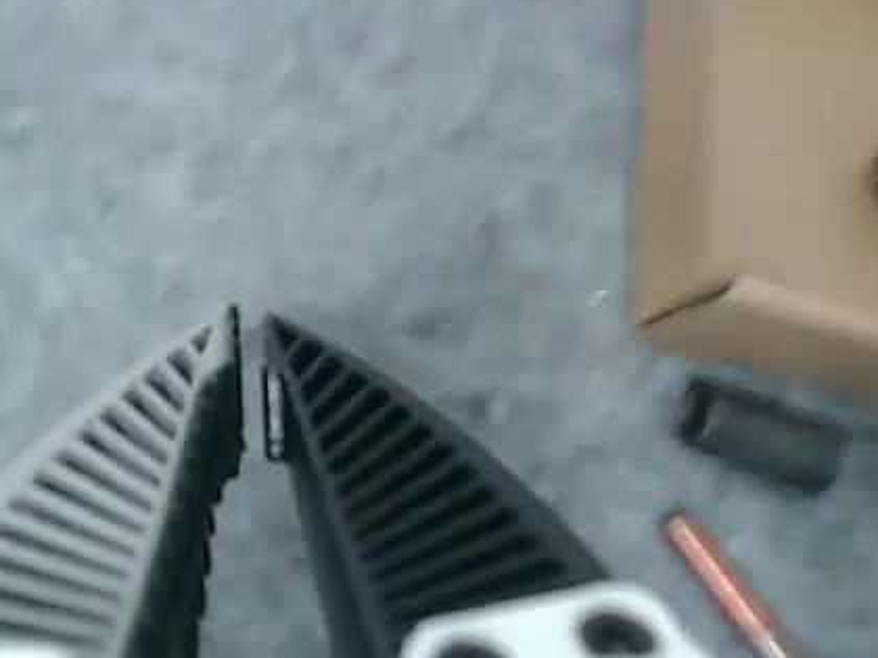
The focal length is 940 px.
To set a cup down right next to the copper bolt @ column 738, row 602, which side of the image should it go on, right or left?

right

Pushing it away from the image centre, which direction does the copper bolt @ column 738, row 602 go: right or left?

right

